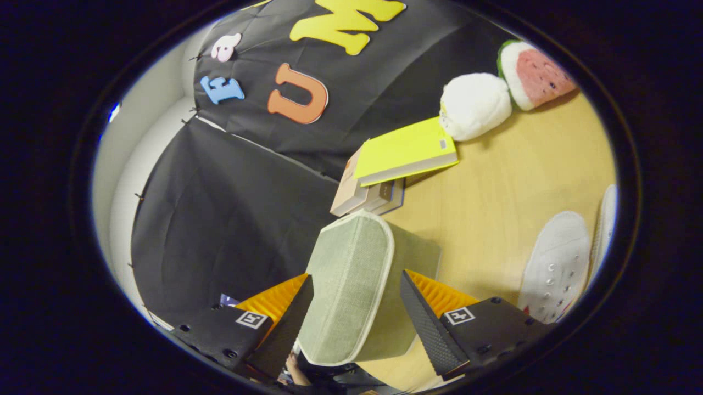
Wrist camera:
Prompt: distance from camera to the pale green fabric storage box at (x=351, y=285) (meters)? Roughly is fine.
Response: 0.18

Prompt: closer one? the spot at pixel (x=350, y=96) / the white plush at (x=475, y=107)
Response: white plush at (x=475, y=107)

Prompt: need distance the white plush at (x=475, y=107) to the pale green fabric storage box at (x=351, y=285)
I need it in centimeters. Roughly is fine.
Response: 37

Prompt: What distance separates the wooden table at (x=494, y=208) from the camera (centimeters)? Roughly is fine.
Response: 21

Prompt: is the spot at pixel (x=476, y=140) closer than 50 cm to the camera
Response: yes

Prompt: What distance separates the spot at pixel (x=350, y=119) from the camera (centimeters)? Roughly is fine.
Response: 63

